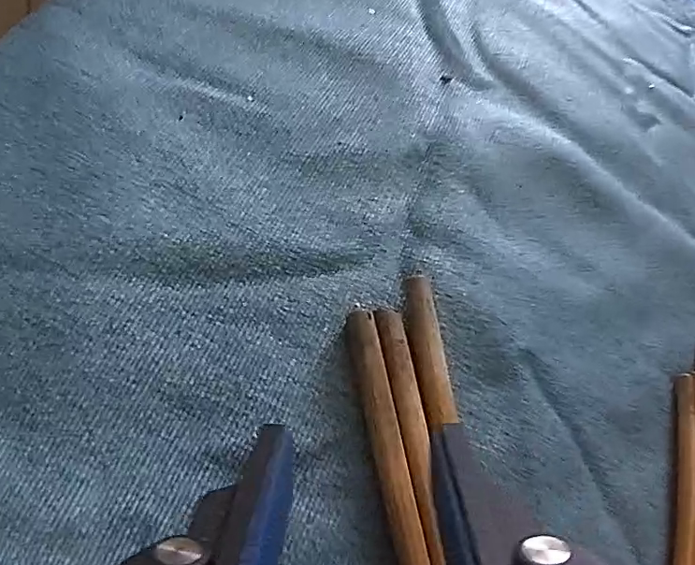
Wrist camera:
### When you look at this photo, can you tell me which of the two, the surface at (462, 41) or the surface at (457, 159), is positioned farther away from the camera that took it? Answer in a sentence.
Between the surface at (462, 41) and the surface at (457, 159), the more distant from the lens is the surface at (462, 41).

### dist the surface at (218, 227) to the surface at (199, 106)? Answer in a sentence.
The real-world distance between the surface at (218, 227) and the surface at (199, 106) is approximately 0.044 m.

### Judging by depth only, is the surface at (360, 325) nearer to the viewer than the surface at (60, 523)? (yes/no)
No.

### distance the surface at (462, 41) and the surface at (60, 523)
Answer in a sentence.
A straight line from the surface at (462, 41) to the surface at (60, 523) would be 0.228 m long.

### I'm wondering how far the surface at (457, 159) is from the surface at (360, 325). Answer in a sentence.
The segment joining the surface at (360, 325) and the surface at (457, 159) has a length of 0.077 m.

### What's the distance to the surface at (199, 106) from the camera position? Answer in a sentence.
The distance between the lens and the surface at (199, 106) is 0.166 m.

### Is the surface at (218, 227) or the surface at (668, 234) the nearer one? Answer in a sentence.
For the surface at (218, 227) versus the surface at (668, 234), closer to the camera is the surface at (218, 227).

